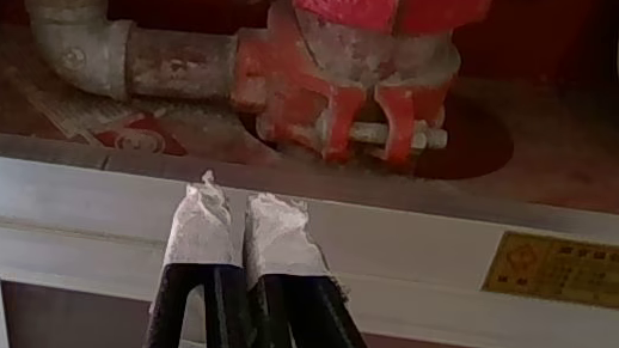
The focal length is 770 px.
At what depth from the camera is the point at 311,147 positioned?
0.379 meters

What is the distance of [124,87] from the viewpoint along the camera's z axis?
0.391 m

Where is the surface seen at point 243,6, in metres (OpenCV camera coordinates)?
(-0.040, -0.096, 0.457)

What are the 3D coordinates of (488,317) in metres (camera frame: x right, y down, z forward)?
(0.080, 0.067, 0.371)

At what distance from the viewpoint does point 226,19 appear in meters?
0.462

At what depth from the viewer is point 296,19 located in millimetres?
372

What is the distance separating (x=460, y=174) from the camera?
1.281 ft

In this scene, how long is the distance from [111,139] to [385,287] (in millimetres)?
150

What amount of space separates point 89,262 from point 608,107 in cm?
29.8

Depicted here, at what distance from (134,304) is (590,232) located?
0.691 ft

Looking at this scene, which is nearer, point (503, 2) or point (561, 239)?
point (561, 239)

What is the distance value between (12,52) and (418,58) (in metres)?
0.225

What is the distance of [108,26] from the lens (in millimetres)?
385

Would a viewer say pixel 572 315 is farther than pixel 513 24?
No

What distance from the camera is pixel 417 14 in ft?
1.123

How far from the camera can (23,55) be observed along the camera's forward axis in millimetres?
426
